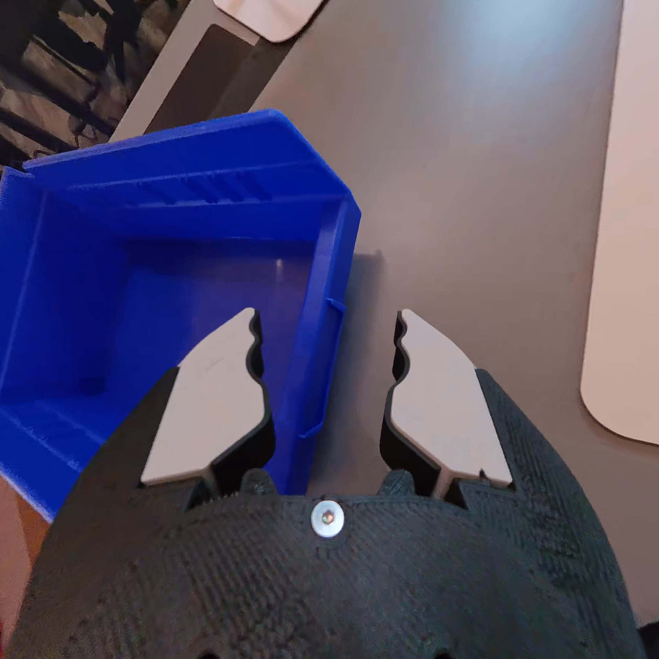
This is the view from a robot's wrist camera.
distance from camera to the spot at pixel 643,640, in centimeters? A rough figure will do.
The spot at pixel 643,640 sits about 12 centimeters away.
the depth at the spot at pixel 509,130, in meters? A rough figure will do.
Roughly 0.17 meters from the viewpoint.
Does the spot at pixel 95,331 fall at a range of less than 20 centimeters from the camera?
Nope.
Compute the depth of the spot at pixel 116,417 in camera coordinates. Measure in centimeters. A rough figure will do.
Looks like 26 centimeters.
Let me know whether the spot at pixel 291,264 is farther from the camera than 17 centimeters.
Yep.
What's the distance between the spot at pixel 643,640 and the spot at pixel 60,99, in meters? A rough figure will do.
Roughly 2.11 meters.
